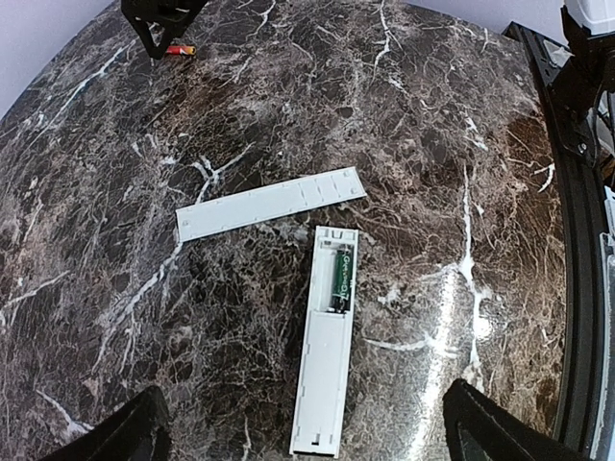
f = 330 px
<question>Measure longest side of the cover strip.
A: 30.4 centimeters B: 7.3 centimeters C: 14.9 centimeters</question>
<answer>C: 14.9 centimeters</answer>
<question>Next, the distance between the remote control at [327, 365] and the cover strip at [272, 204].
A: 5.9 centimeters B: 12.7 centimeters</question>
<answer>B: 12.7 centimeters</answer>
<question>Which of the remote control or the cover strip is the shorter distance from the camera?
A: the cover strip B: the remote control</question>
<answer>B: the remote control</answer>
